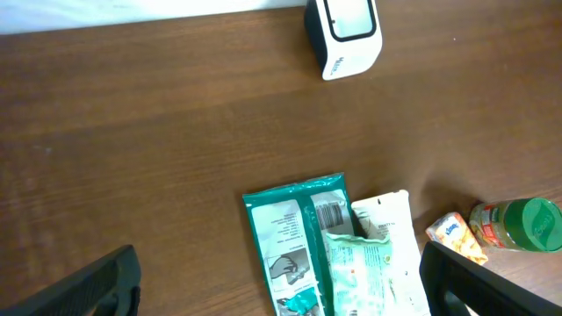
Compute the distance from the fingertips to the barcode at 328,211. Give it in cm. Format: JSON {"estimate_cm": 29.0}
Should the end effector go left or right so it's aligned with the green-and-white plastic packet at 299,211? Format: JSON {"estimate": "right"}
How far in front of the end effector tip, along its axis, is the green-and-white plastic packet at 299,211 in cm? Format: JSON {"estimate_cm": 22.8}
